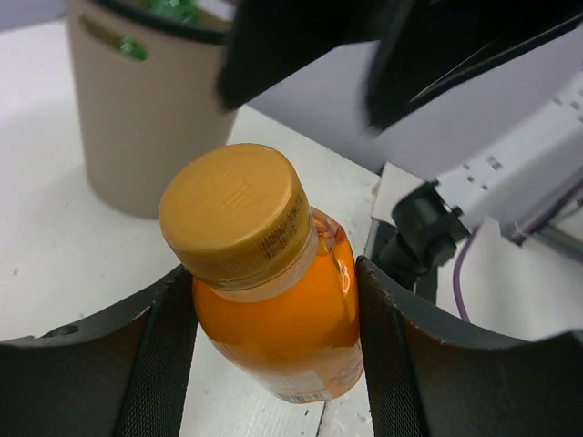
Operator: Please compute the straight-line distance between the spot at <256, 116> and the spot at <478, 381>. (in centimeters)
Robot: Approx. 70 centimeters
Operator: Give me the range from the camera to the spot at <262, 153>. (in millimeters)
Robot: Approx. 97 millimeters
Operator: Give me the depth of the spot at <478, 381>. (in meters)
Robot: Approx. 0.05 meters
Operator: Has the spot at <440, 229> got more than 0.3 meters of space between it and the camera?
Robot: Yes
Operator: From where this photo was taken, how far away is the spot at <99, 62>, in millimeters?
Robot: Approx. 298 millimeters
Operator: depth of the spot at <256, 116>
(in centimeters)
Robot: Approx. 70 centimeters
